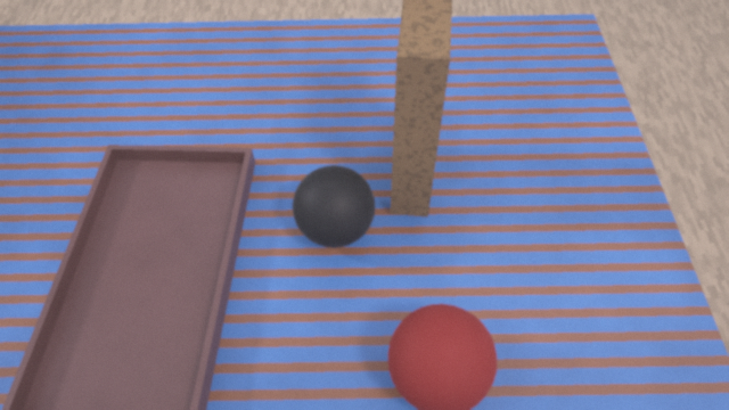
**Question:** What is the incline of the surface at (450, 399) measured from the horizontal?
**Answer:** 62°

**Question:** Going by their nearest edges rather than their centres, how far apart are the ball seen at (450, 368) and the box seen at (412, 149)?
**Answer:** 6.0 cm

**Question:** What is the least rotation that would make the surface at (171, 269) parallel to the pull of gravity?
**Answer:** 90°

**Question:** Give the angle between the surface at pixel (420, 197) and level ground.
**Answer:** 90°

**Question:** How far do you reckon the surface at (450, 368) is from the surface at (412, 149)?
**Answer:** 9.5 cm

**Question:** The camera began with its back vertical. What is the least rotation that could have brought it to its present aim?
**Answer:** 55°

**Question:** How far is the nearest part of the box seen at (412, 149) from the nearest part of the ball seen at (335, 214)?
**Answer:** 0.9 cm

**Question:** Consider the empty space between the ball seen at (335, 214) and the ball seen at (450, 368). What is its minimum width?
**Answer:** 4.7 cm

